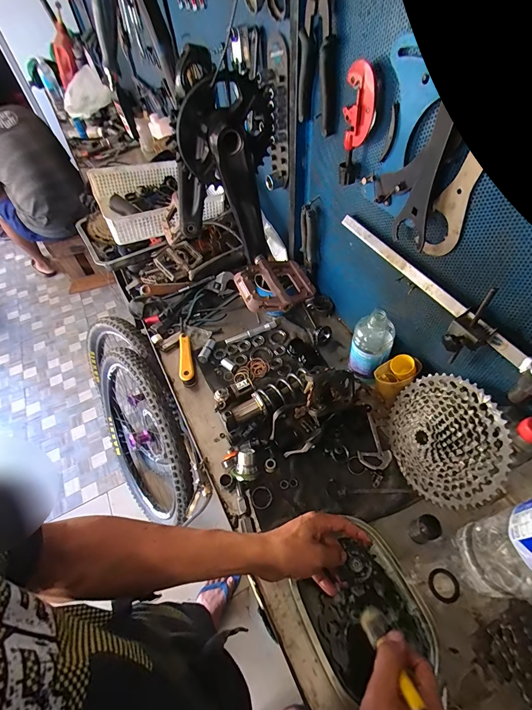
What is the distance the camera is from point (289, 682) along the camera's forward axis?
3.304ft

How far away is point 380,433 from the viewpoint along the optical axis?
61.1 centimetres

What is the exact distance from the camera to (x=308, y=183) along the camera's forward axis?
0.680 metres

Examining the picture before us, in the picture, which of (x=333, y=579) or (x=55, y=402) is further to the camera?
(x=55, y=402)

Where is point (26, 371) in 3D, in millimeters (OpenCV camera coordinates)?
(-1355, 94, 1827)

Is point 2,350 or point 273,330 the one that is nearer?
point 273,330

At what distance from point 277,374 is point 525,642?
0.538 m

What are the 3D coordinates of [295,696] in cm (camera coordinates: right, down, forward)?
(8.9, 103.4, 98.0)

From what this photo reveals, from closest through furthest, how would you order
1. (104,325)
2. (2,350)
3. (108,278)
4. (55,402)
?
(104,325) → (55,402) → (2,350) → (108,278)

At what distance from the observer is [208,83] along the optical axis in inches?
13.55

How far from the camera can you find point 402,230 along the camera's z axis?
0.488 meters

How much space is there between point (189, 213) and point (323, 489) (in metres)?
0.493

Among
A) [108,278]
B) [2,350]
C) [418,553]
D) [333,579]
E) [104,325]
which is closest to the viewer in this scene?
[333,579]

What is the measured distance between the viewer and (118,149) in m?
1.483

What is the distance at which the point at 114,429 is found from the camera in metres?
1.421

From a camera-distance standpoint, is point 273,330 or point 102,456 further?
point 102,456

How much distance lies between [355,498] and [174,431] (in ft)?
1.887

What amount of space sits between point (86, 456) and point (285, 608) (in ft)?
4.438

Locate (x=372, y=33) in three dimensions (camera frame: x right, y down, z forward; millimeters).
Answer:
(137, -411, 414)

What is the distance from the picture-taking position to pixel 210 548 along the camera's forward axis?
1.242ft

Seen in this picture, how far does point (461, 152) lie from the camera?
14.99 inches

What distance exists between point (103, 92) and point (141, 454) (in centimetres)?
178.0

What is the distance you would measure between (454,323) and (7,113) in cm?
228.6
